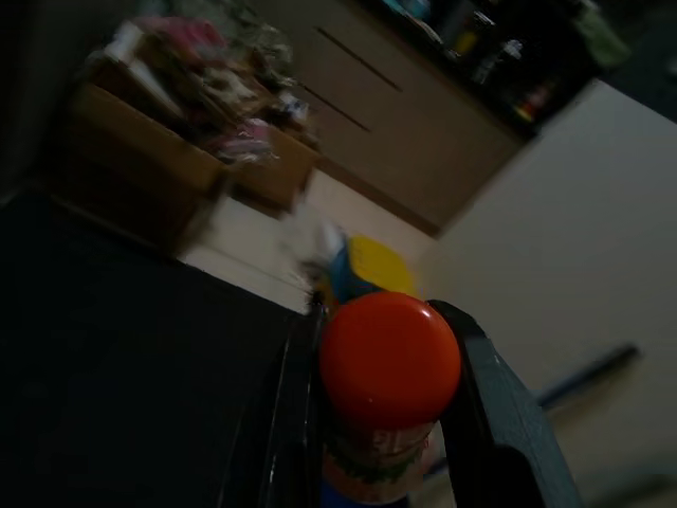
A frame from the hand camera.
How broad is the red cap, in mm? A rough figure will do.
24 millimeters

